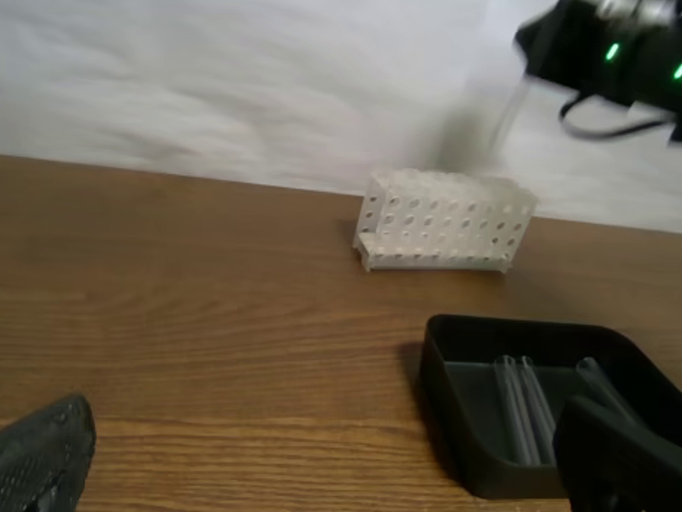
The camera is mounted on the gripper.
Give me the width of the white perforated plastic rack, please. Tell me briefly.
10.2 centimeters or so.
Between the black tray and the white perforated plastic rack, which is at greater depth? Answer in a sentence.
The farther one is the white perforated plastic rack.
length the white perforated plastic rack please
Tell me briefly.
Maybe 18.1 centimeters.
